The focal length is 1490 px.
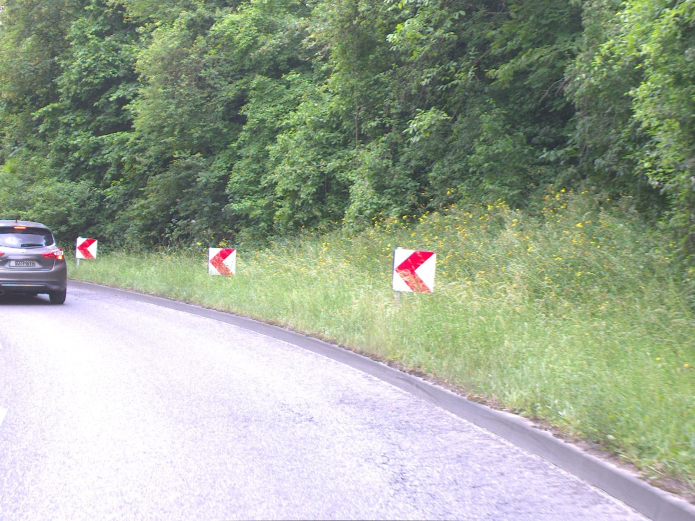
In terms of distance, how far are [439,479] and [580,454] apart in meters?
0.91

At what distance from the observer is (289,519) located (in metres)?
7.99

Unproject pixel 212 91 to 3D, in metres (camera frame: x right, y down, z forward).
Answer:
(-3.07, -3.83, 33.84)

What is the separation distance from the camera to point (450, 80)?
25.1 m

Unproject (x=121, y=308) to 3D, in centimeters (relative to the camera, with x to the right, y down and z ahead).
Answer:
(-404, 85, 2660)

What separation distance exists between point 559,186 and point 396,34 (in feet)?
22.9

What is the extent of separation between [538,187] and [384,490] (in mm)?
14801

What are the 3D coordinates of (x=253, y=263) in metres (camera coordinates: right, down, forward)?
(-1.80, 0.05, 28.26)

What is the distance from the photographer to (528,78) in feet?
79.1

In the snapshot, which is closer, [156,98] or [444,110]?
[444,110]

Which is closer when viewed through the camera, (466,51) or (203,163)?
(466,51)

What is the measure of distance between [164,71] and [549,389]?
965 inches

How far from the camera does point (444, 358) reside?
14152 mm

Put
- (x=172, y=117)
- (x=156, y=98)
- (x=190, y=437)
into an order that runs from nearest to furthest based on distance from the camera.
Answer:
(x=190, y=437)
(x=172, y=117)
(x=156, y=98)

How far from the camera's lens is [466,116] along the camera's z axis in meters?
27.1

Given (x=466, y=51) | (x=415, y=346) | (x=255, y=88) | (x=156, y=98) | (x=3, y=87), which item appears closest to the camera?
(x=415, y=346)

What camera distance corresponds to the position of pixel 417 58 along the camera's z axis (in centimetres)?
2772

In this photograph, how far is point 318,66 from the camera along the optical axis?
3230cm

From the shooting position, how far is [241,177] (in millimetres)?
34371

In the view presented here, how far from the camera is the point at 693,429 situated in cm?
892

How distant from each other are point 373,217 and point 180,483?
58.5 ft

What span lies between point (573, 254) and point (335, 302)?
3.19 metres

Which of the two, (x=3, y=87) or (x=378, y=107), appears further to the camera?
(x=3, y=87)
